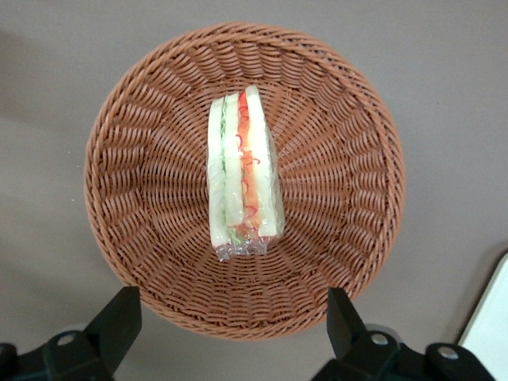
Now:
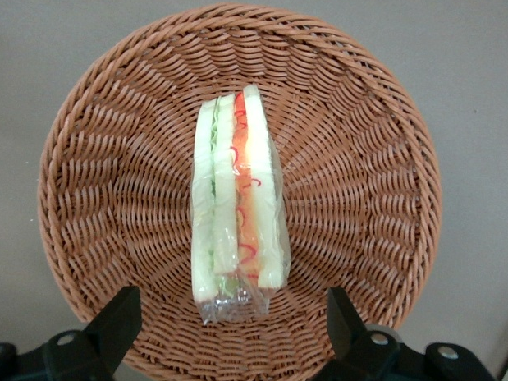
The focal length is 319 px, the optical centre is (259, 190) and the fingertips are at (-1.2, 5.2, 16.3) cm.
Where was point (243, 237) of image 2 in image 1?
[247, 201]
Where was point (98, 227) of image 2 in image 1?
[129, 203]
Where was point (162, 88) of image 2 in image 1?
[179, 89]
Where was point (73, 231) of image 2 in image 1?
[111, 205]
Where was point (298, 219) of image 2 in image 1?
[292, 194]
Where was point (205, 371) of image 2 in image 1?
[218, 318]
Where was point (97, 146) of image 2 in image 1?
[128, 137]
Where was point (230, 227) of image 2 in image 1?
[237, 192]
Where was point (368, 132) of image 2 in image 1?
[347, 122]
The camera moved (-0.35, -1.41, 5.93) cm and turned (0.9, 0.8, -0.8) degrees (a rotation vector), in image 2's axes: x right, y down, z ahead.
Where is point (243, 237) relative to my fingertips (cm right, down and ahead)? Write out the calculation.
In image 1: (247, 201)
Lens distortion: small
With the camera's turn undone = (247, 201) rotated by (-0.9, -0.8, 0.8) degrees = (242, 206)
Parallax in y = 206 - 237 = -31 px
Pixels from centre = 206 - 190 = 16 px
Depth = (focal length * move down - pixels from centre * move ahead) / parallax = (319 * (-1.41) - 16 * 5.93) / (-31) = (-449.79 - 94.88) / (-31) = -544.67 / (-31) = 17.6 cm
Right of the camera = (x - centre x) * depth / focal length = (243 - 259) * 17.6 / 319 = -0.9 cm
Down from the camera = (y - centre y) * depth / focal length = (237 - 190) * 17.6 / 319 = 2.6 cm
Offset = (right, down, depth) - fingertips = (-0.9, 2.6, 17.6) - (-1.2, 5.2, 16.3) = (0.3, -2.6, 1.3) cm
Between the fingers? no
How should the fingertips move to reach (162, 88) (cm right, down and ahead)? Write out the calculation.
In image 1: (179, 89)
Lens distortion: small, but the parallax is too slight for a reliable depth
Depth: about 25.0 cm
Right of the camera = (x - centre x) * depth / focal length = (162 - 259) * 25.0 / 319 = -7.6 cm
Down from the camera = (y - centre y) * depth / focal length = (88 - 190) * 25.0 / 319 = -8.0 cm
Offset = (right, down, depth) - fingertips = (-7.6, -8.0, 25.0) - (-1.2, 5.2, 16.3) = (-6.4, -13.2, 8.7) cm
Between the fingers? no
